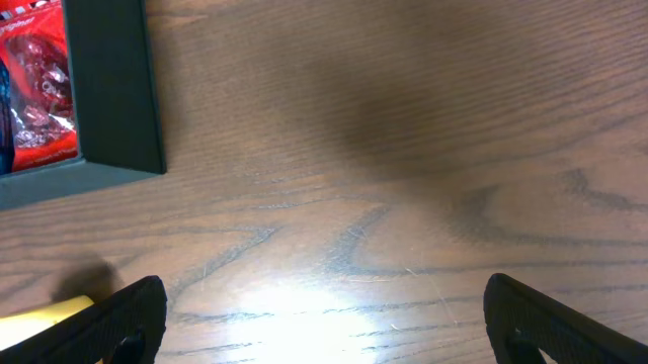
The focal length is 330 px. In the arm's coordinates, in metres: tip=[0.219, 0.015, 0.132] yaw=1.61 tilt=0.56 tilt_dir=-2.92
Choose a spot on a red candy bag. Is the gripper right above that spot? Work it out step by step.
Red candy bag: at (32, 28)
Going straight down, the gripper lands at: (344, 253)
Gap right in the picture ≈ -0.223 m
Gap up in the picture ≈ 0.160 m
Picture right, in the arm's axes = (cos(yaw), sin(yaw)) = (cos(1.61), sin(1.61)) = (-0.039, 0.999)
Picture up, in the arm's axes = (-sin(yaw), cos(yaw)) = (-0.999, -0.039)
Move = gap right × picture right + gap up × picture up = -0.223 × (-0.039, 0.999) + 0.160 × (-0.999, -0.039) = (-0.151, -0.229) m
Target = tip + move = (0.219, 0.015) + (-0.151, -0.229) = (0.068, -0.214) m
Length of the move = √((-0.151)² + (-0.229)²) = 0.274 m
Lined up (within 0.02 m)? 0.274 ≥ 0.02, so no
